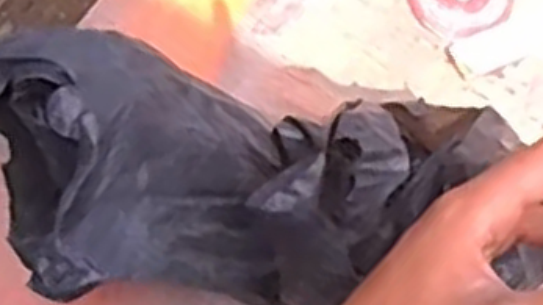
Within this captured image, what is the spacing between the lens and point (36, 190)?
0.732 meters

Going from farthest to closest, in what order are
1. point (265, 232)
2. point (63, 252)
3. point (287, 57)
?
1. point (287, 57)
2. point (265, 232)
3. point (63, 252)

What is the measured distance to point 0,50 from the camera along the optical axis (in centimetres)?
69.9

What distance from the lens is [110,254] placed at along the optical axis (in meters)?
0.675

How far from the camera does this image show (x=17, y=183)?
0.738 m

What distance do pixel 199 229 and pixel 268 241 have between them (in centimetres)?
5.2

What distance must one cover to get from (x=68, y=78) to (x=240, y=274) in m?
0.179

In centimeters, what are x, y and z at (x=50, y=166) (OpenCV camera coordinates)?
(-15.2, 1.0, 71.9)

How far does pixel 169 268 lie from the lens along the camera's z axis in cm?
69.8

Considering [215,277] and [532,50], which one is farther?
[532,50]

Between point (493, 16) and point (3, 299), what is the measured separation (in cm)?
48.6

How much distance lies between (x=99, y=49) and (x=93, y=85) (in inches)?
1.21

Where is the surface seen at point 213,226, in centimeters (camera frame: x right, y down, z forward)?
(-4.0, 5.1, 72.3)

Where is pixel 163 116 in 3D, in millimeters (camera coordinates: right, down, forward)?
(-73, -25, 710)

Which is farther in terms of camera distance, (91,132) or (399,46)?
(399,46)

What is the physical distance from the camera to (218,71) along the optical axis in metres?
0.904

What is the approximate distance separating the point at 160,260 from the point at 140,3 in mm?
328

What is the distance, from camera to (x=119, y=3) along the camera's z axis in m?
0.940

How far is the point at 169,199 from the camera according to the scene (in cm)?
71.3

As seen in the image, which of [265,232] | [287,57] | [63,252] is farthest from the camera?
[287,57]

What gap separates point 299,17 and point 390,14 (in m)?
0.082

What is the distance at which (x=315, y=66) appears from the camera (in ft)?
2.982
